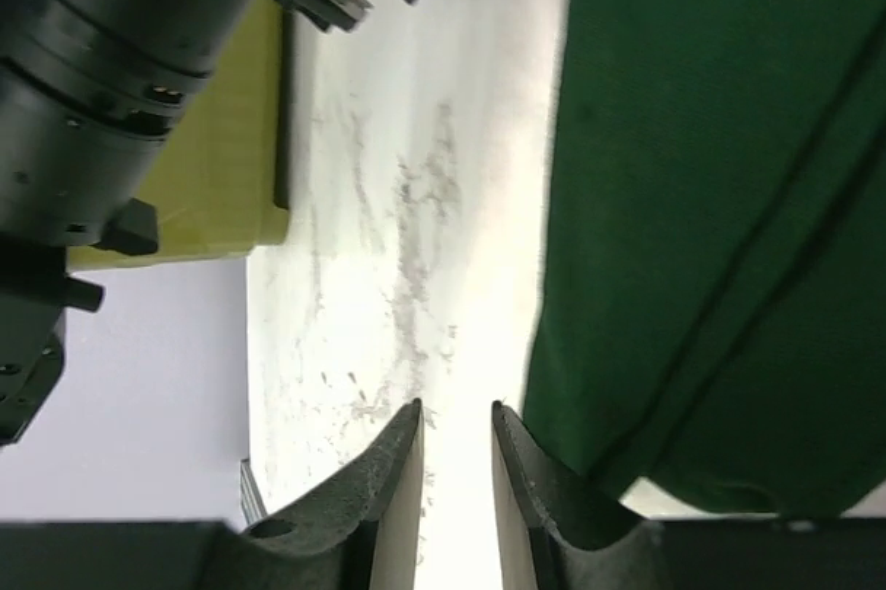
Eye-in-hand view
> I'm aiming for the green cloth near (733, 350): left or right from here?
Right.
